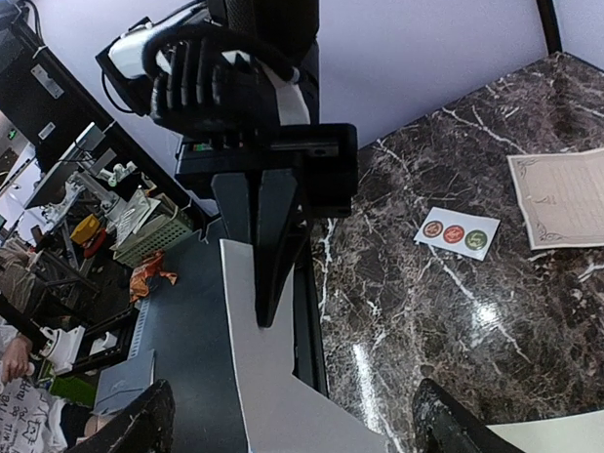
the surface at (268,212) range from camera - 0.161 metres.
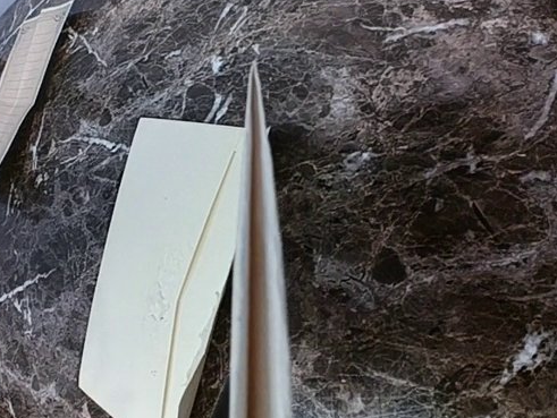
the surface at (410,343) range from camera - 0.166 metres.
